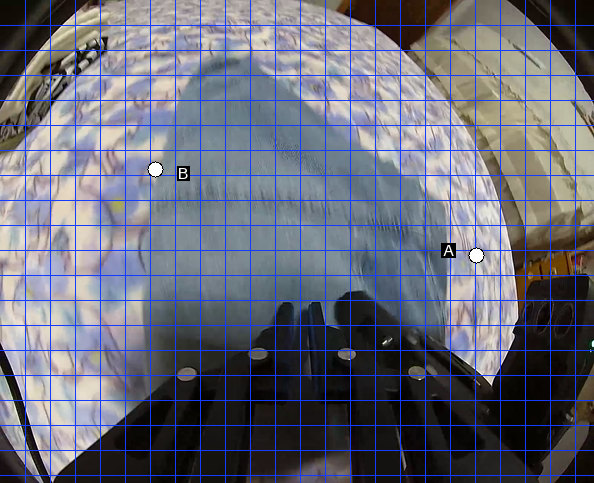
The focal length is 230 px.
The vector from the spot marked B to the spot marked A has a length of 45.6 cm.
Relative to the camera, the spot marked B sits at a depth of 15.3 cm.
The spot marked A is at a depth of 30.3 cm.
